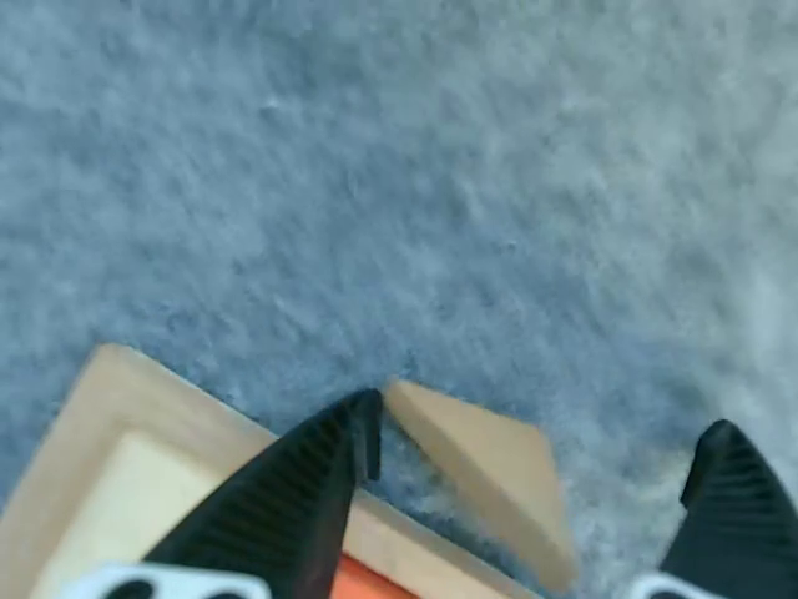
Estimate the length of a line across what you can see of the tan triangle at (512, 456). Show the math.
Actual size: about 2.1 cm
Edges: (464, 498), (540, 433)
Size in the image = sqrt((540 - 464)^2 + (498 - 433)^2) = 100 px
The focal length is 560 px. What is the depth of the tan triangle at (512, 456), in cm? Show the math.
Depth = focal length * actual size / size in the image = 560 * 2.1 / 100 = 11.8 cm
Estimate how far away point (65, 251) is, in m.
0.116
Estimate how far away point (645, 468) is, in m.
0.117
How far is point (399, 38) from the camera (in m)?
0.111
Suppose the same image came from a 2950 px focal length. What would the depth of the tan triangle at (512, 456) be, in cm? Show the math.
Depth = focal length * actual size / size in the image = 2950 * 2.1 / 100 = 62.0 cm
